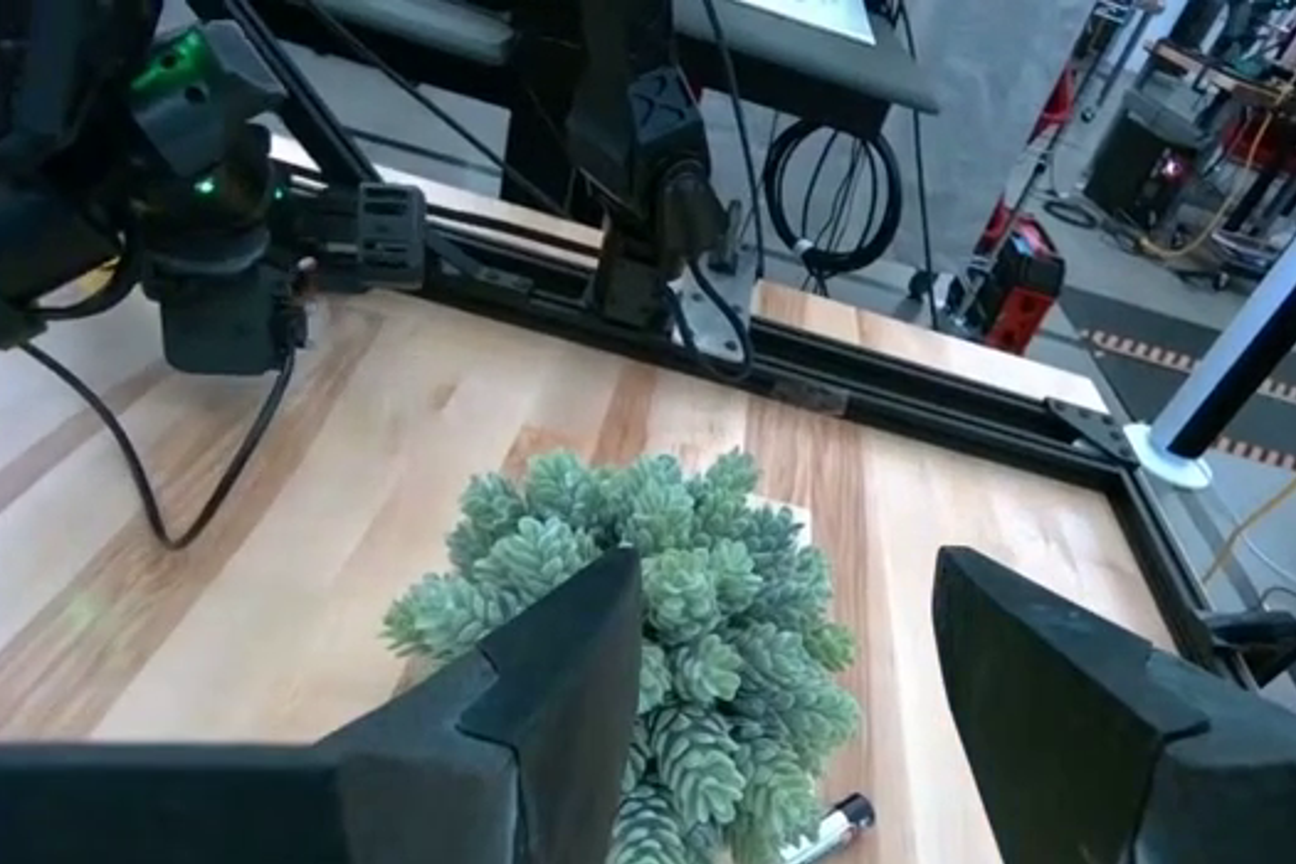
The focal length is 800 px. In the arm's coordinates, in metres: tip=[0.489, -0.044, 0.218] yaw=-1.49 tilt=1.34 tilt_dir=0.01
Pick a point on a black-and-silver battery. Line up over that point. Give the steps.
Black-and-silver battery: pixel (850, 818)
Spot straight below the gripper: below the image
Offset right in the image ≈ 0.103 m
Offset up in the image ≈ 0.098 m
Image right, in the arm's axes = (cos(yaw), sin(yaw)) = (cos(-1.49), sin(-1.49)) = (0.081, -0.997)
Image up, in the arm's axes = (-sin(yaw), cos(yaw)) = (0.997, 0.081)
Move = offset right * image right + offset up * image up = 0.103 * (0.081, -0.997) + 0.098 * (0.997, 0.081) = (0.106, -0.095) m
New position = tip + move = (0.489, -0.044) + (0.106, -0.095) = (0.595, -0.139) m
Length of the move = sqrt(0.106^2 + (-0.095)^2) = 0.142 m
Lined up already (within 0.02 m)? 0.142 >= 0.02, so no
